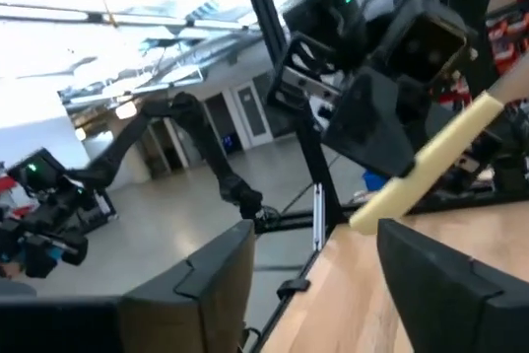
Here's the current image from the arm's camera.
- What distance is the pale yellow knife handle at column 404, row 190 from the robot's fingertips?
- Approximately 8.5 cm.
